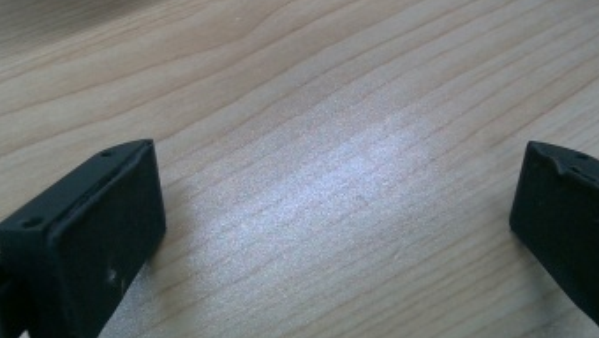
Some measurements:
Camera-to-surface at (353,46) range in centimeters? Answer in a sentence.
That's 12.0 centimeters.
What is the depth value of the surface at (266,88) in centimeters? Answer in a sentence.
The surface at (266,88) sits about 11.5 centimeters away.
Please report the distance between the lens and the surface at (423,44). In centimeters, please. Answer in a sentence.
I'd say 12.0 centimeters.
